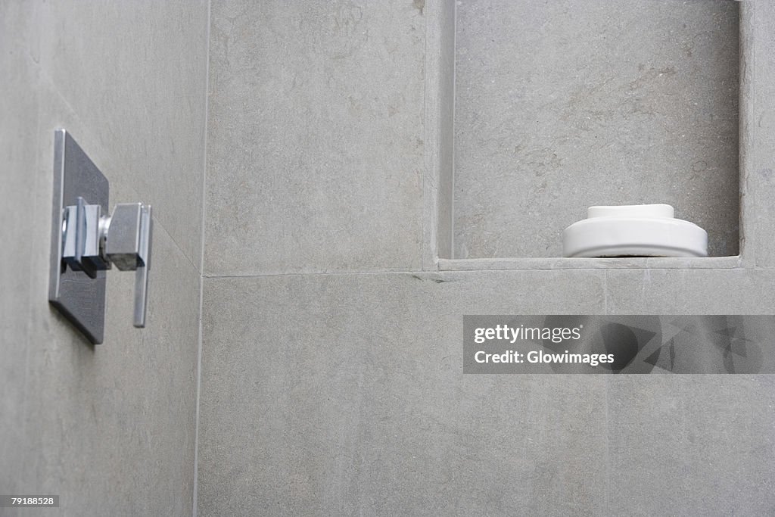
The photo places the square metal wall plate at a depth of 1.3 m.
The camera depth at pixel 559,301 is 1.9 m.
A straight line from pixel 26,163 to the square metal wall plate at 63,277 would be 0.1 m long.
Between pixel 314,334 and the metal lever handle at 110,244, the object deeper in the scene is pixel 314,334.
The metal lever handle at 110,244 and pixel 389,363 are 0.6 m apart.
